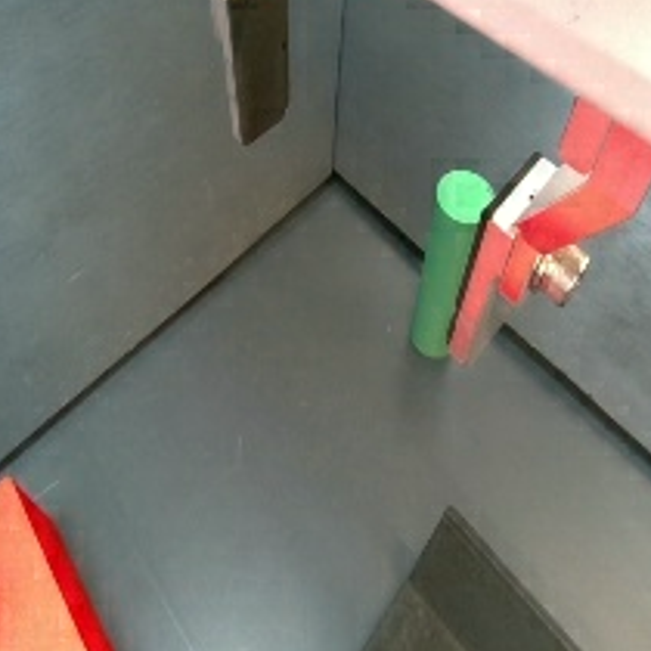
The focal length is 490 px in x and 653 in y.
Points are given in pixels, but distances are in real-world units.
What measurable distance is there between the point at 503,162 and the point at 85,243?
28.8 cm

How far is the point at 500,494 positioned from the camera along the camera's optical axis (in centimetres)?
29.7

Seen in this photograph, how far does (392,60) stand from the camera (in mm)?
383

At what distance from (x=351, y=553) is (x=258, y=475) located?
0.217 feet

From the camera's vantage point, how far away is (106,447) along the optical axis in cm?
30.8

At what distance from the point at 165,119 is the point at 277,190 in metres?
0.09

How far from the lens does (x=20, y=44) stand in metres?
0.29

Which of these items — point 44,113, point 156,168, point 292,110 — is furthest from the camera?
point 292,110

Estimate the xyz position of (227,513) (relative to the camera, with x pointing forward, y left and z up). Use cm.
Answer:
(29.1, 5.8, -8.4)

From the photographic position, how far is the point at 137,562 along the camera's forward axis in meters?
0.28

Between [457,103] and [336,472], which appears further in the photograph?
[457,103]

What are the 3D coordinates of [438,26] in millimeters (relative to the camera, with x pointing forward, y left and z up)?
(363, -86, 170)

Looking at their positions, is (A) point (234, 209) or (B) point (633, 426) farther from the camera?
(A) point (234, 209)

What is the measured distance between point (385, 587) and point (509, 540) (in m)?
0.08

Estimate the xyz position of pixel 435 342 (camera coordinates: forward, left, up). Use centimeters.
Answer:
(32.9, -7.4, -0.9)

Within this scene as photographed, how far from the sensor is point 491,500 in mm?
295

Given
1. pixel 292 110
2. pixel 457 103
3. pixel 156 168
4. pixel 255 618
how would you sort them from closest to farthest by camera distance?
pixel 255 618, pixel 156 168, pixel 457 103, pixel 292 110

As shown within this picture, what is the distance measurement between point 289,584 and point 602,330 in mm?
227

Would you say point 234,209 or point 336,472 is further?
point 234,209

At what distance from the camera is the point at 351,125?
402 millimetres

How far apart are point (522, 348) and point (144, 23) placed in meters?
0.31

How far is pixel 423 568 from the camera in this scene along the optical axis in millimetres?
263

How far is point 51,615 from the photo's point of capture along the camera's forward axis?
0.715 ft
